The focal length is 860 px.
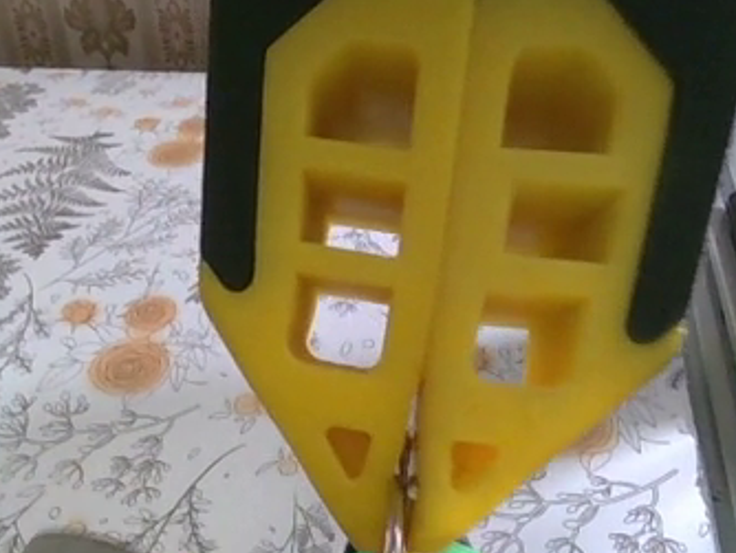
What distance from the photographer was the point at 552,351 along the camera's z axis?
0.10 m

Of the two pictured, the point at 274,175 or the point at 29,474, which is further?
the point at 29,474

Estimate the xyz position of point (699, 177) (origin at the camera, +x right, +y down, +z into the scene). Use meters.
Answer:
(0.032, -0.010, 0.088)

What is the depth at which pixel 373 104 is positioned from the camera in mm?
96

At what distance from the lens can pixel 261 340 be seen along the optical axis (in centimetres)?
9.4

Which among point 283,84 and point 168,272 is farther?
point 168,272

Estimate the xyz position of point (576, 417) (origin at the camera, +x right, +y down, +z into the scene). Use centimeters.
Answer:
(2.2, 1.5, 9.4)

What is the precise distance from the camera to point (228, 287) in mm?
93

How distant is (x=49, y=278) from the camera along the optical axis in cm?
46.5

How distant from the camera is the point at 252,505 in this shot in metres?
0.34

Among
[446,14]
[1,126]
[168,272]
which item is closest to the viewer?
[446,14]

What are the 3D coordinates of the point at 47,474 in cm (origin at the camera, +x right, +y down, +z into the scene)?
(-13.7, 8.4, 35.1)

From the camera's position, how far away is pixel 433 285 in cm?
9.1

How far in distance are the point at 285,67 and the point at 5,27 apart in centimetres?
77.6

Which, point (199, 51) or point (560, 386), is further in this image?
point (199, 51)

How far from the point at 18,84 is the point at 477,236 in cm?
68.7

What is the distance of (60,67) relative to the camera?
30.58 inches

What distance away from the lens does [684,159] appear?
0.09m

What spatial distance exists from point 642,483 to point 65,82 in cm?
54.5

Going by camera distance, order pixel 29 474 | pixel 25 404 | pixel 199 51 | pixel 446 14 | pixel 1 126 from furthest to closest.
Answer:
pixel 199 51 → pixel 1 126 → pixel 25 404 → pixel 29 474 → pixel 446 14

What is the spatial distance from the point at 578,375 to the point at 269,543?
25.7cm

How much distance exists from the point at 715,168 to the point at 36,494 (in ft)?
1.06

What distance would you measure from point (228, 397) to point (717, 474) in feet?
0.68
